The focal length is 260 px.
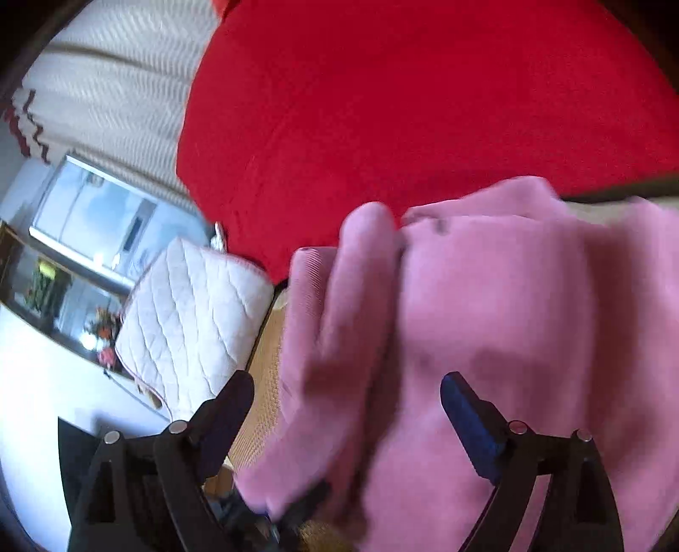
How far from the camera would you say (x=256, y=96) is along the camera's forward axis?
1.026 feet

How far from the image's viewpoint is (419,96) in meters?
0.192

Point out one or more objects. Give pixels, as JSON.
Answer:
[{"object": "window", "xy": [93, 221]}, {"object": "pink garment", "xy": [509, 297]}]

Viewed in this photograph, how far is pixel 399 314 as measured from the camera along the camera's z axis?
16.7 cm

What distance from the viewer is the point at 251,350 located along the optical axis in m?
0.546

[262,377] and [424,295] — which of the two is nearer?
[424,295]

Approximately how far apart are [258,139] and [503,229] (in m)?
0.411

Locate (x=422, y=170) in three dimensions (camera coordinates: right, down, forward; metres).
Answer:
(0.085, -0.136, 0.247)

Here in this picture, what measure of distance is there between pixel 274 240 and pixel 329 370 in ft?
1.303

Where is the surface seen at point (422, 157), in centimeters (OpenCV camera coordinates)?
(8.3, -14.7, 23.7)

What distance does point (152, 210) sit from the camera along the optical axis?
986mm

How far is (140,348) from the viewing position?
2.285ft

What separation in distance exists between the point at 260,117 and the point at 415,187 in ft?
0.943

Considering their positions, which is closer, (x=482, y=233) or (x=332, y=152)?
(x=482, y=233)

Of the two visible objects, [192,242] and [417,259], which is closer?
[417,259]

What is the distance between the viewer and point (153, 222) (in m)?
0.993

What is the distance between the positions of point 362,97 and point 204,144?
1.550 ft

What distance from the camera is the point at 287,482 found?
0.387 feet
